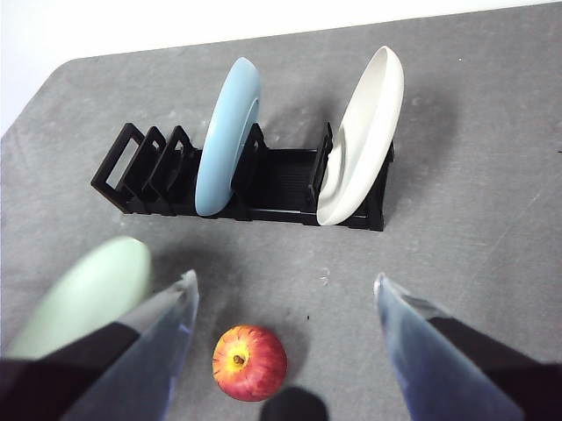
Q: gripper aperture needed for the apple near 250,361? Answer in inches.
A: 2.9 in
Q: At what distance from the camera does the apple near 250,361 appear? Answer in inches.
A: 14.6 in
